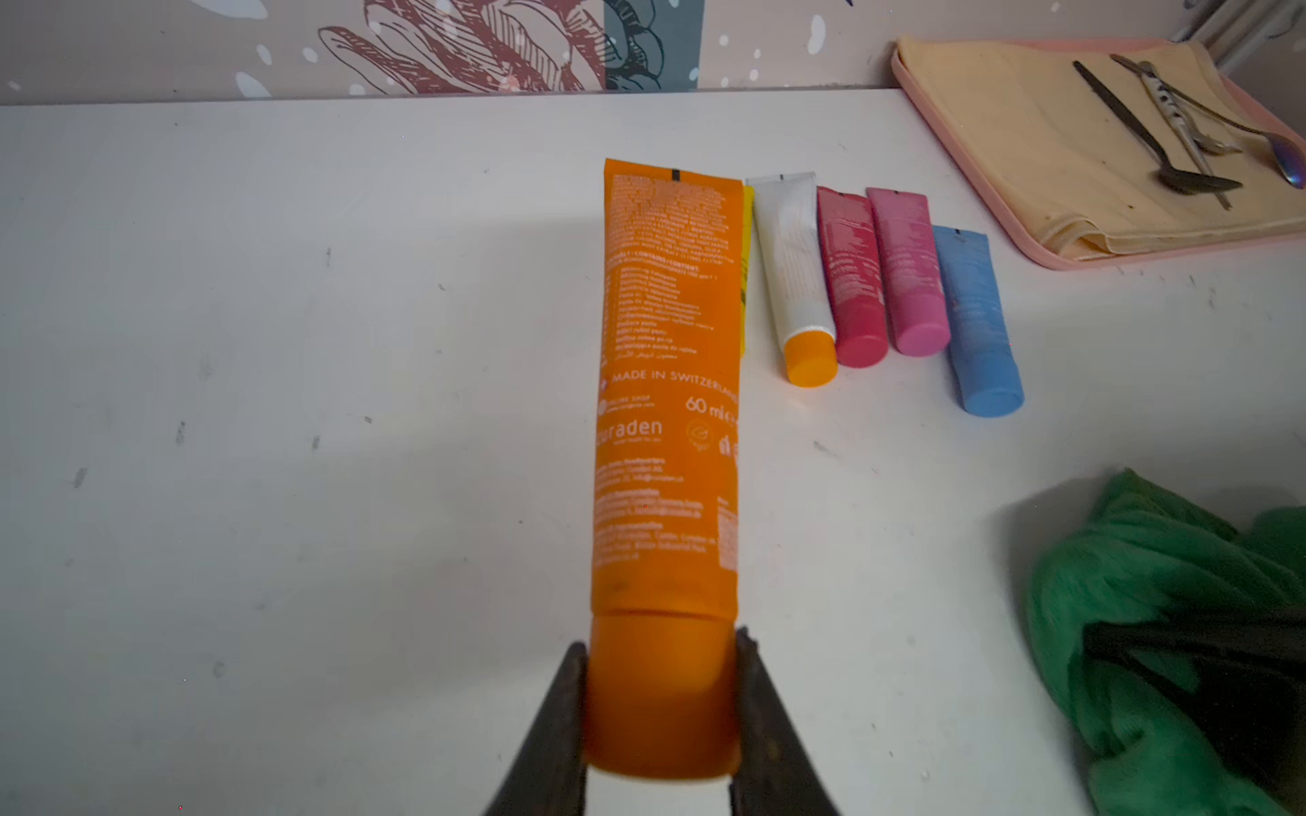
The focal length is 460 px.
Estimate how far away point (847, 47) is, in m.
0.429
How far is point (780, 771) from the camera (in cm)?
6.4
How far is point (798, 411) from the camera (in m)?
0.266
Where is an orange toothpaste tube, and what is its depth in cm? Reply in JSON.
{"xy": [667, 396], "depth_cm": 9.8}
